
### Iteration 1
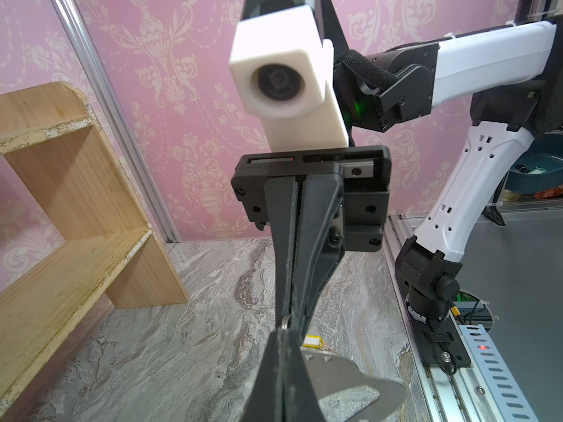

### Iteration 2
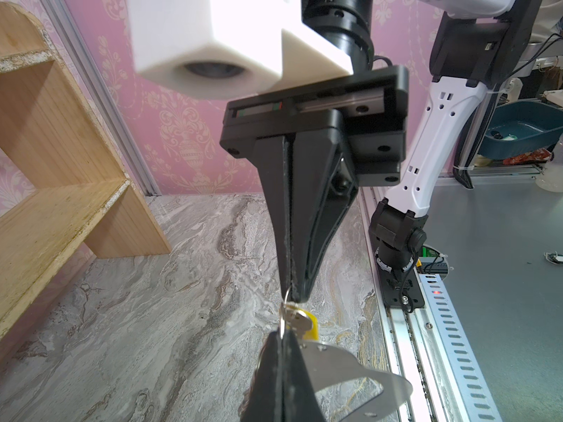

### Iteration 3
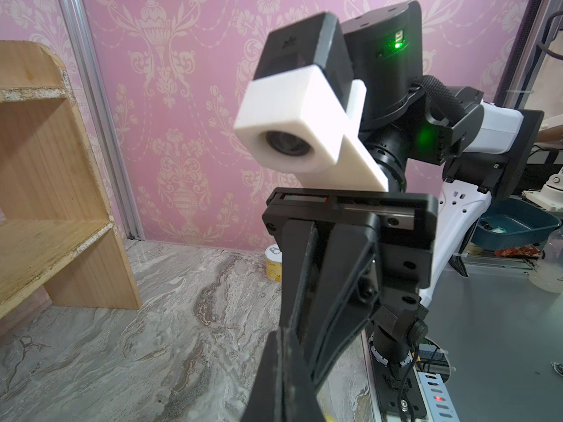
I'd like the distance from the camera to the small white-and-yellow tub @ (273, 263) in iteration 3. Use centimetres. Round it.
I'd say 60 cm.
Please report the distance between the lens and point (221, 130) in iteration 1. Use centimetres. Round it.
That's 68 cm.
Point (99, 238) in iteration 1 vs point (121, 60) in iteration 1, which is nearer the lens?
It looks like point (99, 238) in iteration 1 is nearer.
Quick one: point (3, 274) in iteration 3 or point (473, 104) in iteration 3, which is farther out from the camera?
That's point (3, 274) in iteration 3.
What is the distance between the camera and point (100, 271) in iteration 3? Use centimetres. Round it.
Close to 50 cm.
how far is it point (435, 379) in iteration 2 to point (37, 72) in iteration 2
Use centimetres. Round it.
I get 74 cm.
